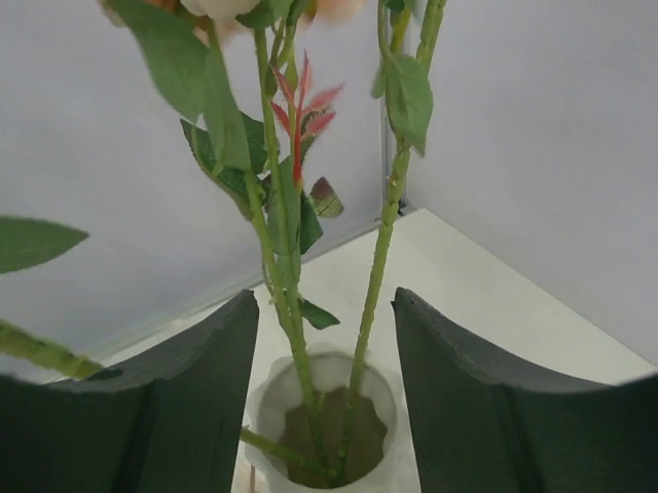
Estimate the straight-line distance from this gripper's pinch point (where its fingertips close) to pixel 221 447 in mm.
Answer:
63

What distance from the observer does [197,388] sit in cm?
8.3

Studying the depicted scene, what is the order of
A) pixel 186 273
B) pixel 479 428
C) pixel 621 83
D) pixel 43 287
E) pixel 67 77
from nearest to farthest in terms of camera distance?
pixel 479 428 → pixel 621 83 → pixel 67 77 → pixel 43 287 → pixel 186 273

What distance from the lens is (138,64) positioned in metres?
0.405

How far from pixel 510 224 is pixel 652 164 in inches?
7.32

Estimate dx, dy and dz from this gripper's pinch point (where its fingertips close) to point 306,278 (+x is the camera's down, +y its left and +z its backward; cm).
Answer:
(2.0, 2.8, -42.4)

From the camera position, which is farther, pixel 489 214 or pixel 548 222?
pixel 489 214

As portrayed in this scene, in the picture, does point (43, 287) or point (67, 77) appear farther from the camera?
point (43, 287)

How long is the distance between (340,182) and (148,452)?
606 millimetres

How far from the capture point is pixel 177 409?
0.238ft

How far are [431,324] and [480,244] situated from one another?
0.511m

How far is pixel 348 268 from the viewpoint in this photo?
57.4 centimetres

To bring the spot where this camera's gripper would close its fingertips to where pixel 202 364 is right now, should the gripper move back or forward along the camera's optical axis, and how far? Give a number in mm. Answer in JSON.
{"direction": "back", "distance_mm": 63}

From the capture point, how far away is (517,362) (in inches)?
3.20

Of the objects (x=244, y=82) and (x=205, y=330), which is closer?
(x=205, y=330)

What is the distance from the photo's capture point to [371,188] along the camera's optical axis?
69.3cm

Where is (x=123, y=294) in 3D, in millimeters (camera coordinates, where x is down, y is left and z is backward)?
(59, 291, -570)

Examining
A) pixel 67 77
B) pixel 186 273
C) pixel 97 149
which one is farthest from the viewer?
pixel 186 273

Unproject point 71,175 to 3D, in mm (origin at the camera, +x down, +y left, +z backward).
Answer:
(-85, 280, -435)

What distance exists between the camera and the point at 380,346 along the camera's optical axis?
470mm

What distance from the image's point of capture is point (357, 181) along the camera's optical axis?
0.665 metres

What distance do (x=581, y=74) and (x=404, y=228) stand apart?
32.2 cm

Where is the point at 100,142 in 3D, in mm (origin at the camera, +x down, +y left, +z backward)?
(-120, 246, -431)

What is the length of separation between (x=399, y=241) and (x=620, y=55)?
1.140 ft

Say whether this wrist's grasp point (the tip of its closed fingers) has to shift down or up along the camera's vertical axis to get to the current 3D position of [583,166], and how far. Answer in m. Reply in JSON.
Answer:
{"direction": "up", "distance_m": 0.101}

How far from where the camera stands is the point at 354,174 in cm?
65.2

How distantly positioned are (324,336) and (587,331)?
305 millimetres
